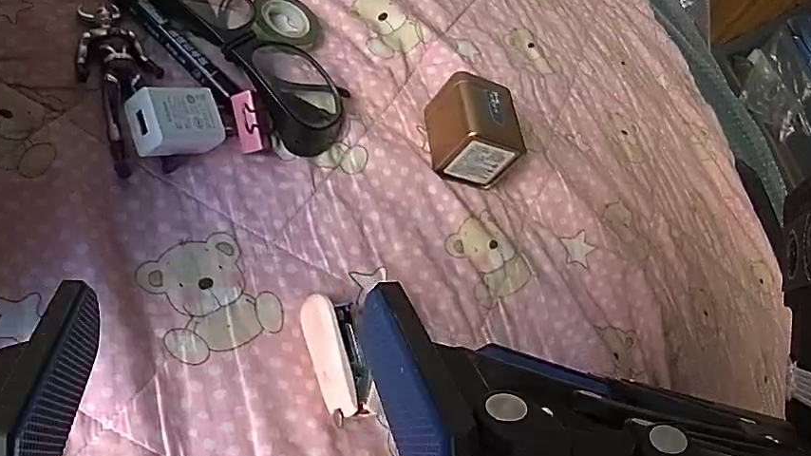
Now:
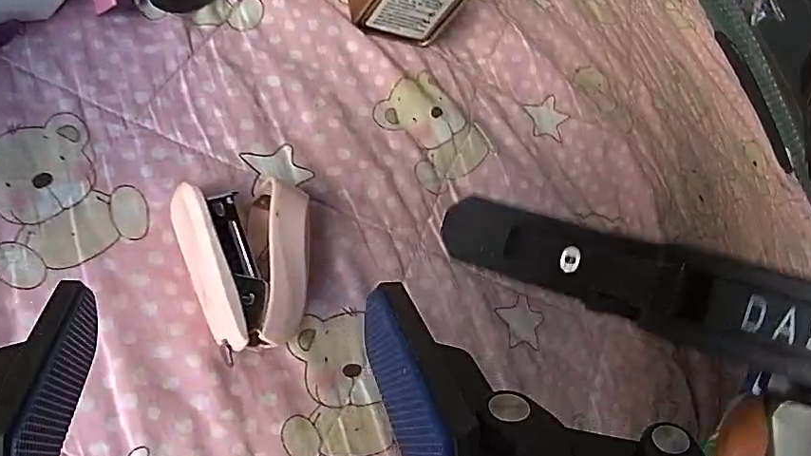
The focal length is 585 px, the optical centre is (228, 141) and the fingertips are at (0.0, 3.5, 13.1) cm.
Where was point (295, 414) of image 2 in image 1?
out of view
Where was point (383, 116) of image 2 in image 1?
[452, 246]
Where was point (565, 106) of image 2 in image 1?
[593, 239]
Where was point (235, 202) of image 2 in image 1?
[351, 310]
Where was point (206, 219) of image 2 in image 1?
[333, 322]
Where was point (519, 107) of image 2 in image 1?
[557, 240]
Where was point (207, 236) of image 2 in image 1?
[333, 334]
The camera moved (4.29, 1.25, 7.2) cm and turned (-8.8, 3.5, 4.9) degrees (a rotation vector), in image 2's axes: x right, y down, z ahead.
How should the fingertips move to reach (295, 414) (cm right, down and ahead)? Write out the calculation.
In image 1: out of view, so can't triangulate
Depth by eye ≈ 18.6 cm
Right of the camera ≈ 2.3 cm
Down from the camera ≈ 9.5 cm
From the fingertips = (right, down, depth) - fingertips = (2.3, 9.5, 18.6) - (0.0, 3.5, 13.1) = (2.3, 6.0, 5.5) cm
Would the fingertips close on that exact spot? no
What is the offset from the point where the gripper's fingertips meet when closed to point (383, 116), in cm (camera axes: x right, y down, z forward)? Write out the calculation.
In image 1: (452, 246)
Lens distortion: too large to triangulate
Depth by eye ≈ 26.3 cm
Right of the camera = (x - centre x) × depth / focal length = (383 - 228) × 26.3 / 585 = 7.0 cm
Down from the camera = (y - centre y) × depth / focal length = (116 - 141) × 26.3 / 585 = -1.1 cm
From the fingertips = (right, down, depth) - fingertips = (7.0, -1.1, 26.3) - (0.0, 3.5, 13.1) = (7.0, -4.6, 13.2) cm
Would the fingertips close on that exact spot? no
